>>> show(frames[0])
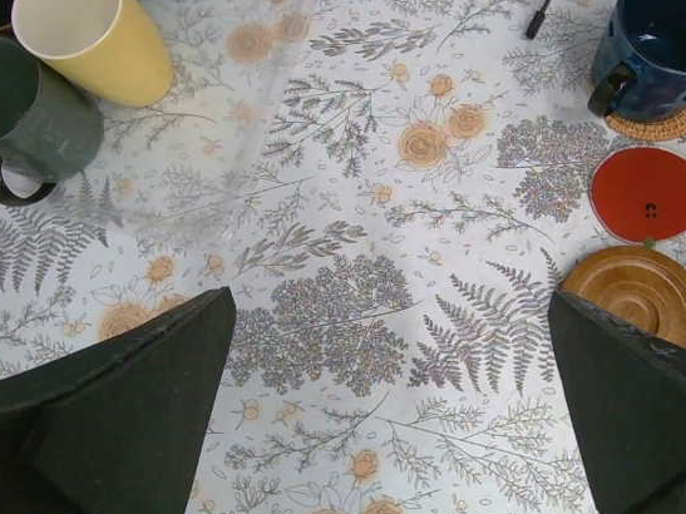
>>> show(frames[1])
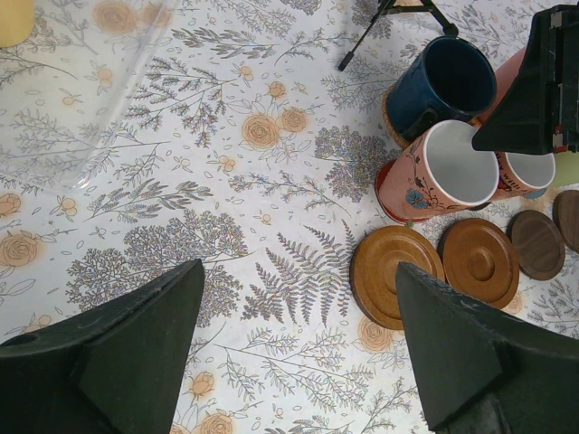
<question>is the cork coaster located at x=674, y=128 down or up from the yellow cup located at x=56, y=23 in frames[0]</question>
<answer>Down.</answer>
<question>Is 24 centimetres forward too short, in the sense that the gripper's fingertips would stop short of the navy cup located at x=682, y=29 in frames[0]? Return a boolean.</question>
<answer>True</answer>
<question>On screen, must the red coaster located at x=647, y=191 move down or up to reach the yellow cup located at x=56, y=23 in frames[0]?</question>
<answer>Up.</answer>
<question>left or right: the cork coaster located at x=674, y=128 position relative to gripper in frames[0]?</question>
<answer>Right.</answer>
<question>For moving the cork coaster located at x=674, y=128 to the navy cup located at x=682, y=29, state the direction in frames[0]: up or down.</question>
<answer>Up.</answer>
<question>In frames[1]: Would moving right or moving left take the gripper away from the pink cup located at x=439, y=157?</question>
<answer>Left.</answer>
